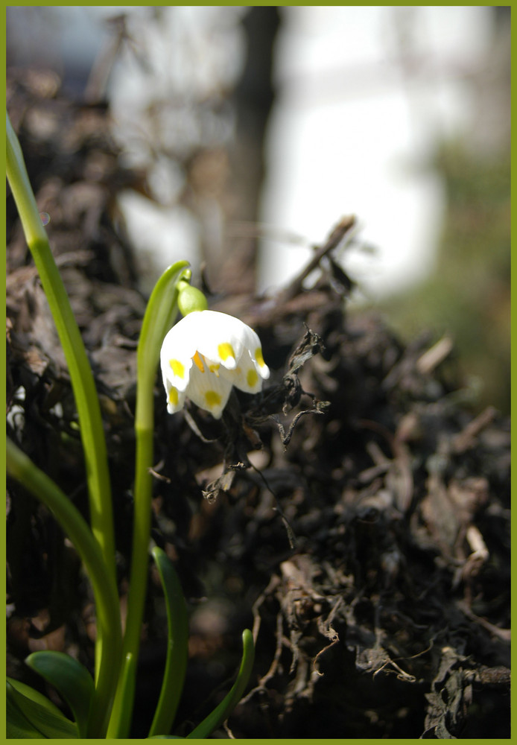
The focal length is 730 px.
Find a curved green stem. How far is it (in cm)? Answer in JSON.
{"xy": [73, 358], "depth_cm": 18.5}
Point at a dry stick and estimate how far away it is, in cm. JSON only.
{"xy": [319, 256], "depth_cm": 22.8}
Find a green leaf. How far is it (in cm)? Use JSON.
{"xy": [173, 646], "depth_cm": 17.9}
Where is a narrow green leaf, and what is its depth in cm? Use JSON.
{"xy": [141, 485], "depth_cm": 19.0}
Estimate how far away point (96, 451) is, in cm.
18.8
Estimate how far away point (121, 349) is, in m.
0.22
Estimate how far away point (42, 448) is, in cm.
20.2
